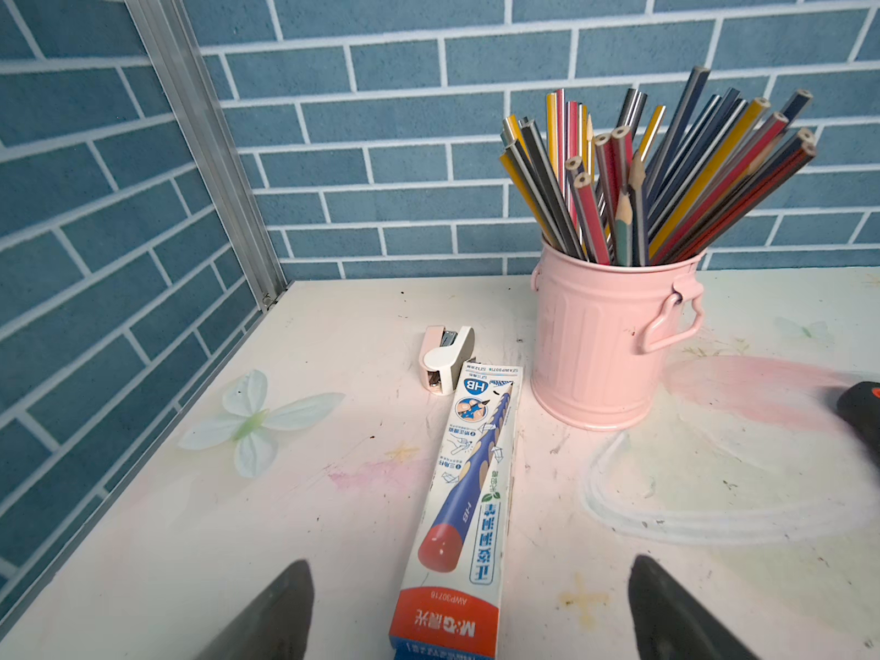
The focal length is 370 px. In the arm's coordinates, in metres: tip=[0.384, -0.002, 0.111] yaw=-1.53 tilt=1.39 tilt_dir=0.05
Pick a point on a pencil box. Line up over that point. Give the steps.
Pencil box: at (447, 610)
Going straight down, the gripper lands: below the picture
Offset right in the picture ≈ -0.012 m
Offset up in the picture ≈ 0.019 m
Picture right, in the arm's axes = (cos(yaw), sin(yaw)) = (cos(-1.53), sin(-1.53)) = (0.041, -0.999)
Picture up, in the arm's axes = (-sin(yaw), cos(yaw)) = (0.999, 0.041)
Move = offset right · picture right + offset up · picture up = -0.012 · (0.041, -0.999) + 0.019 · (0.999, 0.041) = (0.018, 0.013) m
New position = tip + move = (0.384, -0.002) + (0.018, 0.013) = (0.402, 0.011) m
Length of the move = √(0.018² + 0.013²) = 0.022 m
Lined up before the move (within 0.02 m)? 0.022 ≥ 0.02, so no
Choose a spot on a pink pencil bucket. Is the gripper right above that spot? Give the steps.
Pink pencil bucket: at (609, 312)
Going straight down, the gripper lands: below the picture
Offset right in the picture ≈ 0.075 m
Offset up in the picture ≈ 0.125 m
Picture right, in the arm's axes = (cos(yaw), sin(yaw)) = (cos(-1.53), sin(-1.53)) = (0.041, -0.999)
Picture up, in the arm's axes = (-sin(yaw), cos(yaw)) = (0.999, 0.041)
Move = offset right · picture right + offset up · picture up = 0.075 · (0.041, -0.999) + 0.125 · (0.999, 0.041) = (0.128, -0.070) m
New position = tip + move = (0.384, -0.002) + (0.128, -0.070) = (0.512, -0.072) m
Length of the move = √(0.128² + (-0.070)²) = 0.146 m
Lined up (within 0.02 m)? 0.146 ≥ 0.02, so no
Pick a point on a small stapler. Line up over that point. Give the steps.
Small stapler: at (447, 347)
Going straight down, the gripper lands: below the picture
Offset right in the picture ≈ -0.020 m
Offset up in the picture ≈ 0.187 m
Picture right, in the arm's axes = (cos(yaw), sin(yaw)) = (cos(-1.53), sin(-1.53)) = (0.041, -0.999)
Picture up, in the arm's axes = (-sin(yaw), cos(yaw)) = (0.999, 0.041)
Move = offset right · picture right + offset up · picture up = -0.020 · (0.041, -0.999) + 0.187 · (0.999, 0.041) = (0.186, 0.028) m
New position = tip + move = (0.384, -0.002) + (0.186, 0.028) = (0.570, 0.026) m
Length of the move = √(0.186² + 0.028²) = 0.188 m
Lined up before the move (within 0.02 m)? 0.188 ≥ 0.02, so no
